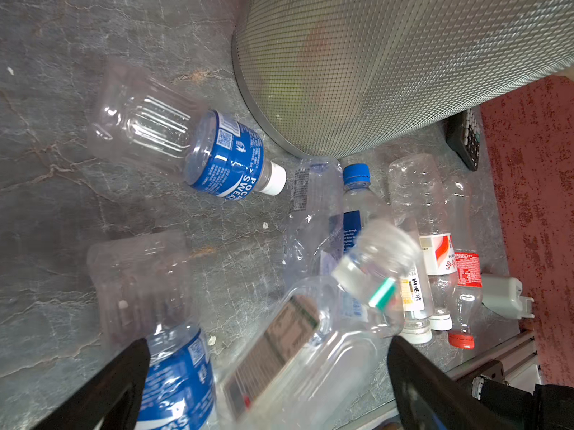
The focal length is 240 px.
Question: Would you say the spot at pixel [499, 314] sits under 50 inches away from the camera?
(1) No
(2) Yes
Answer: 2

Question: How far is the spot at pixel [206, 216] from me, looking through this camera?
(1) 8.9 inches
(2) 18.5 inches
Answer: 1

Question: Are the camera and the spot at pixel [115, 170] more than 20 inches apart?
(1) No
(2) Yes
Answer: 1

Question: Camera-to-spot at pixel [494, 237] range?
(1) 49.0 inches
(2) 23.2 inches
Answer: 2

